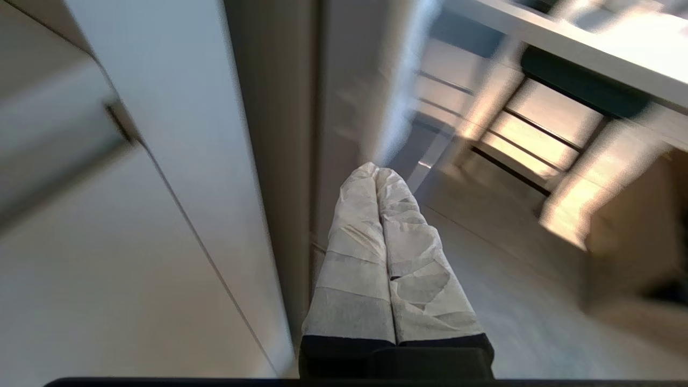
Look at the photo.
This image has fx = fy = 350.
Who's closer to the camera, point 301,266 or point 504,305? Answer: Point 301,266.
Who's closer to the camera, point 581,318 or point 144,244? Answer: Point 144,244.
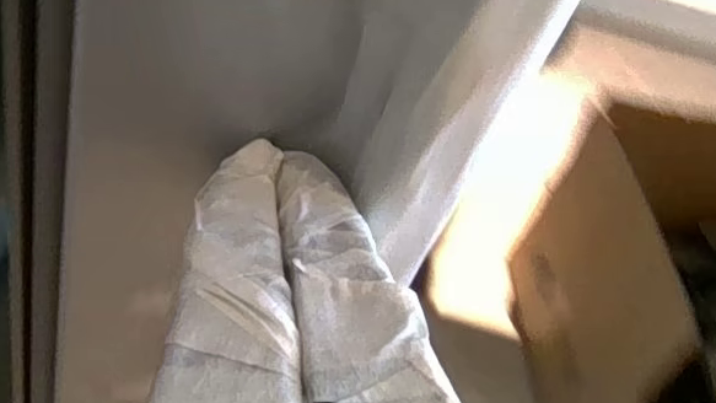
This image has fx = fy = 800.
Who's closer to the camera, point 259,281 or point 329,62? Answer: Point 259,281.
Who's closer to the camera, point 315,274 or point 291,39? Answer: Point 315,274.
